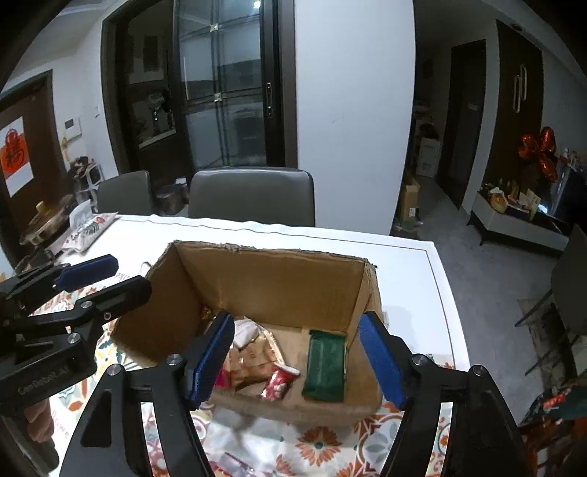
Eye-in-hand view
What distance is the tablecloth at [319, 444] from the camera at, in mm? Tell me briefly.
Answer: The camera sees the tablecloth at [319, 444] at a depth of 196 millimeters.
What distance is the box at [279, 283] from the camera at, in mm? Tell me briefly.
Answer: The camera sees the box at [279, 283] at a depth of 260 millimeters.
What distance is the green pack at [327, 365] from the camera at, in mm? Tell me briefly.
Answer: The camera sees the green pack at [327, 365] at a depth of 255 millimeters.
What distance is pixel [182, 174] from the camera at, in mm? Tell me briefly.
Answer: The camera sees pixel [182, 174] at a depth of 2277 millimeters.
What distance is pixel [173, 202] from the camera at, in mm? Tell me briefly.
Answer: The camera sees pixel [173, 202] at a depth of 2022 millimeters.
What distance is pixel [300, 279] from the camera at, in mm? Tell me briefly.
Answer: The camera sees pixel [300, 279] at a depth of 251 millimeters.
